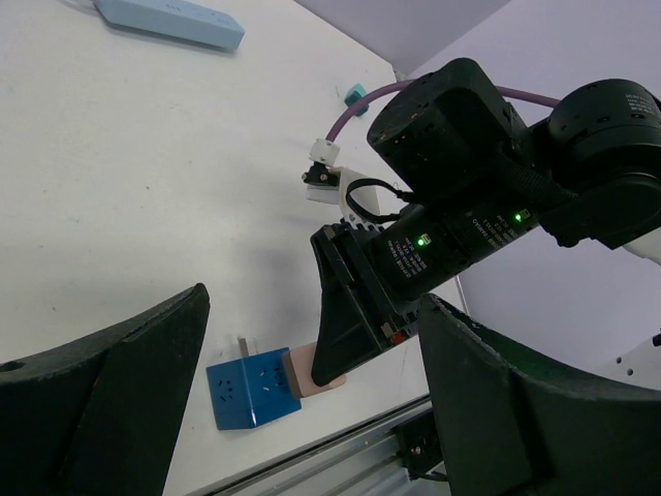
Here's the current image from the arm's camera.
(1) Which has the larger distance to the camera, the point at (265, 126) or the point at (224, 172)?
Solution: point at (265, 126)
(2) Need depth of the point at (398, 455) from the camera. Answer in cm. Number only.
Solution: 53.2
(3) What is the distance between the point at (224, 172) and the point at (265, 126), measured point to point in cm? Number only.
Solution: 11.6
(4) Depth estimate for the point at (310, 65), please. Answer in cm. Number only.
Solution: 68.5
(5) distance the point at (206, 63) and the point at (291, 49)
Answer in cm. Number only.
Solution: 19.9
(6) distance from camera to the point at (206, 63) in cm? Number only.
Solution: 51.0
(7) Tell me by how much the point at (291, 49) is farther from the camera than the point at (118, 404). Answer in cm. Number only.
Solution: 57.2
